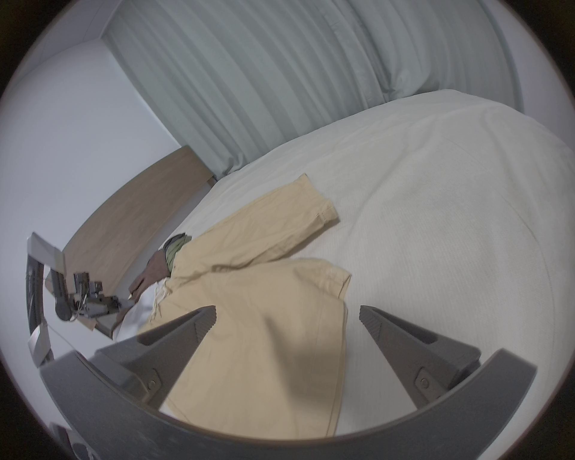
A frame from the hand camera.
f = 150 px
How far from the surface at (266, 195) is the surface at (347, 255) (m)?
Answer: 0.300 m
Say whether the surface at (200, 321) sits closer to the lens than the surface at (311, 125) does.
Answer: yep
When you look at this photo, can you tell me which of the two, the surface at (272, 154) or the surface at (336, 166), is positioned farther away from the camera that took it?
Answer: the surface at (272, 154)
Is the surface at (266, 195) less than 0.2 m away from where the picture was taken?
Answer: nope
